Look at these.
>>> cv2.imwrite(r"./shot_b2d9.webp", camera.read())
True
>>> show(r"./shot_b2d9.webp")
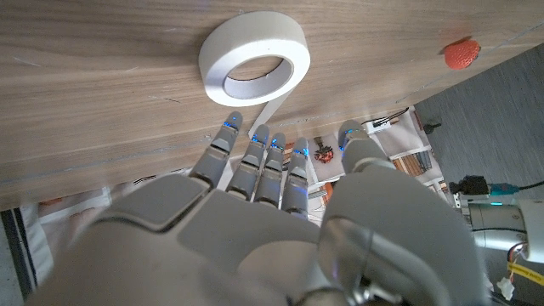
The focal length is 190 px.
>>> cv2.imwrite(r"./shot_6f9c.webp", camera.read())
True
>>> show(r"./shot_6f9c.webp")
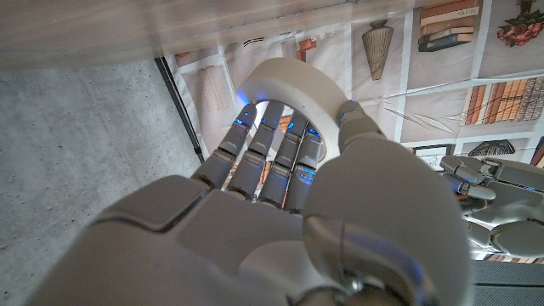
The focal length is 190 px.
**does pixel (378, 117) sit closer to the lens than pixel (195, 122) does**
yes

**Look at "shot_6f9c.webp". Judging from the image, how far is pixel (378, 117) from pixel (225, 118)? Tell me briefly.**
approx 0.52 m

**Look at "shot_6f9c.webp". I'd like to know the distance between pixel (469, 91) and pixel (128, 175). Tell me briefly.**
About 1.04 m.

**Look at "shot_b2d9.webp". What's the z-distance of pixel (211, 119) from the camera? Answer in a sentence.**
The depth is 0.33 m.

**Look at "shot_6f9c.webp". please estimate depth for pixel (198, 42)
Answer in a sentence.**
That's 0.41 m.

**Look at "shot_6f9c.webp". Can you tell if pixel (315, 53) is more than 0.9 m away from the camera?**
no

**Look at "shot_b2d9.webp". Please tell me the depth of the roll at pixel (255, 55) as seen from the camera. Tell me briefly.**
Approximately 0.17 m.

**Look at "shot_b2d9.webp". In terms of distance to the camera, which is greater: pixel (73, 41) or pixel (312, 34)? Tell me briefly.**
Probably pixel (312, 34).

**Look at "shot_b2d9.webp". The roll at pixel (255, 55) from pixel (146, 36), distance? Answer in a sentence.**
They're about 0.09 m apart.

